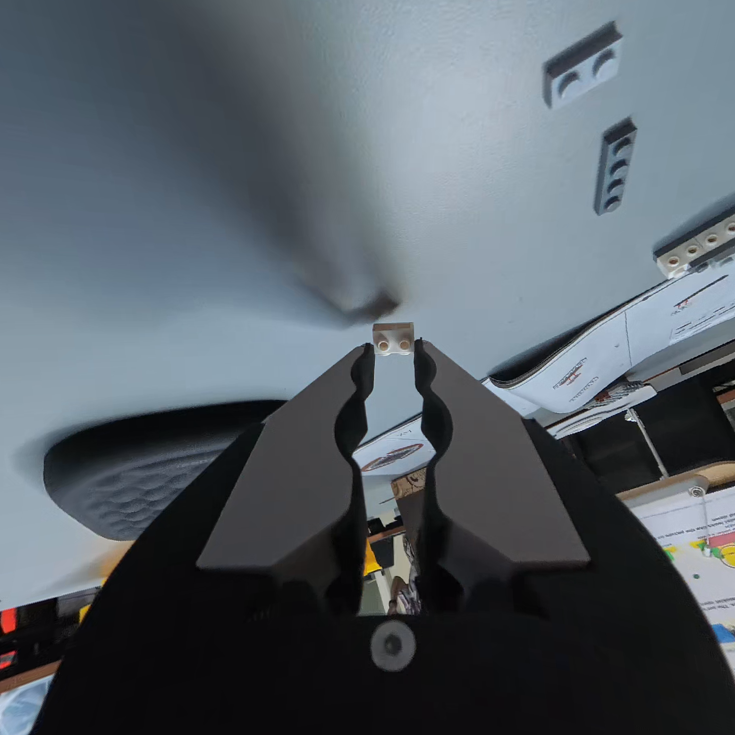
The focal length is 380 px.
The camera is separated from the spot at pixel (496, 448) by 8.4 cm.
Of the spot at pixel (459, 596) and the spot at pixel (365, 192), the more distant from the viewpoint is the spot at pixel (459, 596).
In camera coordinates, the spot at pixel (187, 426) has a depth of 17.2 cm.
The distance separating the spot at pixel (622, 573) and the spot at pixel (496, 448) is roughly 3.3 cm.
